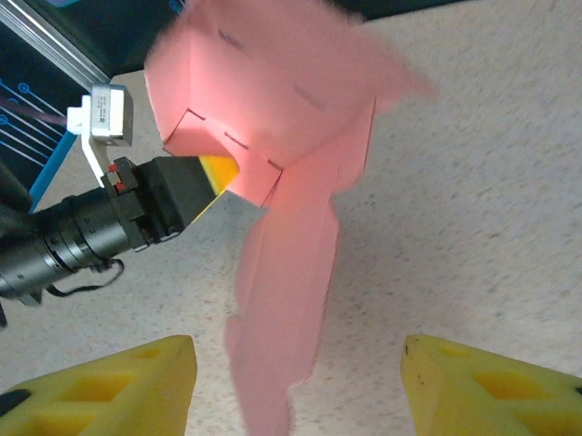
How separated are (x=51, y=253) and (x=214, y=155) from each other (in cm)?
14.3

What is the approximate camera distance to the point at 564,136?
0.29 m

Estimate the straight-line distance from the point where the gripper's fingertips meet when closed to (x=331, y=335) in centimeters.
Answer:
21.5

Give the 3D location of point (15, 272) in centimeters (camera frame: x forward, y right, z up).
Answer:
(25.2, -19.8, -3.7)

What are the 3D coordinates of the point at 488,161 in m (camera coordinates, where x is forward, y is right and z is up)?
(0.304, 0.169, 0.052)

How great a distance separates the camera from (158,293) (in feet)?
1.32

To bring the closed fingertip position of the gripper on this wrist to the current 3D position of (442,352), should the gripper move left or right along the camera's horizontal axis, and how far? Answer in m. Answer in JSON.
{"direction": "right", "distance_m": 0.032}

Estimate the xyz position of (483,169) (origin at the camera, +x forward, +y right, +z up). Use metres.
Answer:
(0.303, 0.164, 0.045)

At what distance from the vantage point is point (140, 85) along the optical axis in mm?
656

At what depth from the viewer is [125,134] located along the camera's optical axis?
0.925 ft

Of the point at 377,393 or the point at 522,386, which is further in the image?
the point at 377,393

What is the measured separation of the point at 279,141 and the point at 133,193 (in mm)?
115

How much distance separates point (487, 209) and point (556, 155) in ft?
0.22

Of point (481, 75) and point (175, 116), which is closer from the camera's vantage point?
point (175, 116)

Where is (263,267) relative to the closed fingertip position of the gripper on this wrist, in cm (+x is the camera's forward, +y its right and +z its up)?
(17.4, -2.3, 0.0)

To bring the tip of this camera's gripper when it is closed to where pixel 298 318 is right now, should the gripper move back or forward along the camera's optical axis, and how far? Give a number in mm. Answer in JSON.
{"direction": "forward", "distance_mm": 81}

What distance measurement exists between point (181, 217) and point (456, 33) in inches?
13.71

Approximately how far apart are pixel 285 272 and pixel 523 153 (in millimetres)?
229

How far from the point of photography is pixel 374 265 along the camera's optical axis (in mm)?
308

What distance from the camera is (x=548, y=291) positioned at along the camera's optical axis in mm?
245

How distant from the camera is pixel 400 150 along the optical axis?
34.8 cm

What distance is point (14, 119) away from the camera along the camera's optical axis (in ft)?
2.14

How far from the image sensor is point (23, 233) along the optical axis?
249 millimetres

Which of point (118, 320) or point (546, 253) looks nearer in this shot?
point (546, 253)

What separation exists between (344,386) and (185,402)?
0.706 ft

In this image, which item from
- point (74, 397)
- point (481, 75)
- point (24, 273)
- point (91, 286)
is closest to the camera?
point (74, 397)

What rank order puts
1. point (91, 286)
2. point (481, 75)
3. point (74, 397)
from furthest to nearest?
point (91, 286) → point (481, 75) → point (74, 397)
